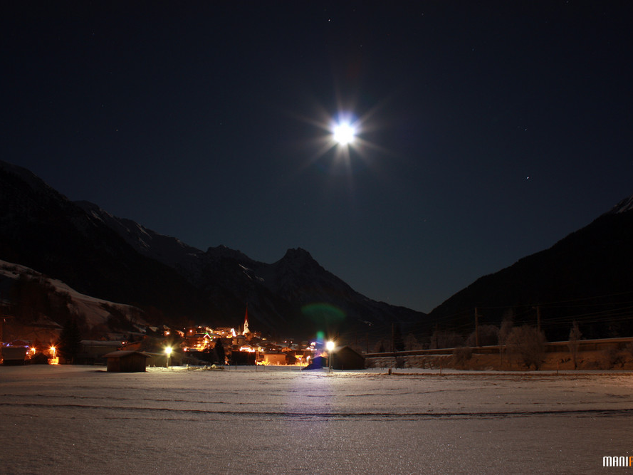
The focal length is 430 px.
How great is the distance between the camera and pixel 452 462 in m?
7.13

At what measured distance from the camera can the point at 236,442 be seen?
8.77 meters

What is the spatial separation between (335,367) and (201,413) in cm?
6288

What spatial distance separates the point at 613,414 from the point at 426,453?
8.22m

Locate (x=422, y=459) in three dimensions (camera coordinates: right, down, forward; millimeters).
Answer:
(1836, 3842, 7322)

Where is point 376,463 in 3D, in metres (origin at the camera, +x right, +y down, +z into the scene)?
(1.00, 3.76, 7.05)

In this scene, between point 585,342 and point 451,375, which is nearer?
point 451,375

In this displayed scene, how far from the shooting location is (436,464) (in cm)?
699

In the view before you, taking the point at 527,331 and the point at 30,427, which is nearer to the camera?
the point at 30,427

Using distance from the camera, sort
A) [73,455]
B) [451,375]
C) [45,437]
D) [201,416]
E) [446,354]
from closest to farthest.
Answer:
[73,455], [45,437], [201,416], [451,375], [446,354]

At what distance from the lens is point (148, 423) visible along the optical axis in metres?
11.3

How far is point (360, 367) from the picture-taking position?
2875 inches

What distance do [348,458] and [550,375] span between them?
119ft

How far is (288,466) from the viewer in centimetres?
691

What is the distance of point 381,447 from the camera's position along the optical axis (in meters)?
8.31

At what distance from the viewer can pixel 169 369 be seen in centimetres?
6312

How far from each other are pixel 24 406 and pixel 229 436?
9.69 m

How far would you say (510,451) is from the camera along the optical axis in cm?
789

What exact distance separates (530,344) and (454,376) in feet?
63.7

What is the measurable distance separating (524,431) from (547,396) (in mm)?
10331

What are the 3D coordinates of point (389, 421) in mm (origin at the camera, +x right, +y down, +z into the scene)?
(2009, 5094, 11712)

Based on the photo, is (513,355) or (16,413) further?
(513,355)

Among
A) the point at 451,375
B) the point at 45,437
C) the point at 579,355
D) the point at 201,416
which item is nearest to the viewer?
the point at 45,437
